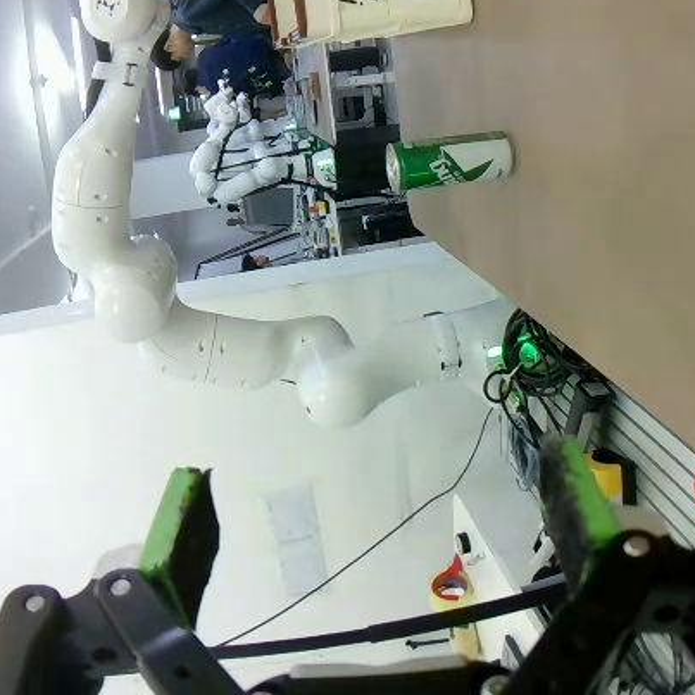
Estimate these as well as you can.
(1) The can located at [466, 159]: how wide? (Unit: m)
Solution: 0.048 m
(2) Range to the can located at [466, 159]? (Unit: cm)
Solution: 64.2 cm
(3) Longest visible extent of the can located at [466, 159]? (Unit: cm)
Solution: 13.7 cm
